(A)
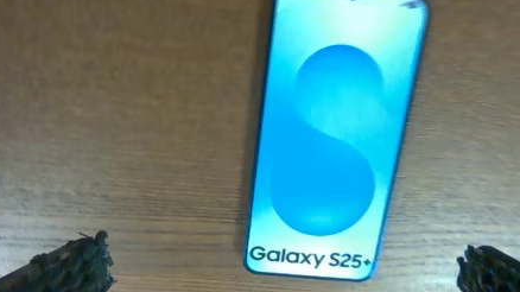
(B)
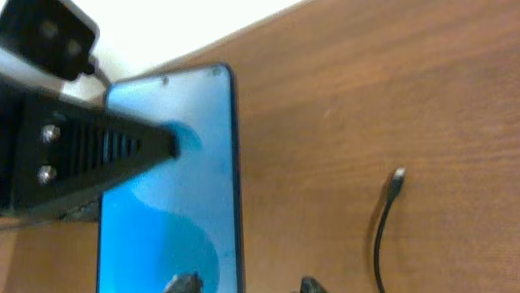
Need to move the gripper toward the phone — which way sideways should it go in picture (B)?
left
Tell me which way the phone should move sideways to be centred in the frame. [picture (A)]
left
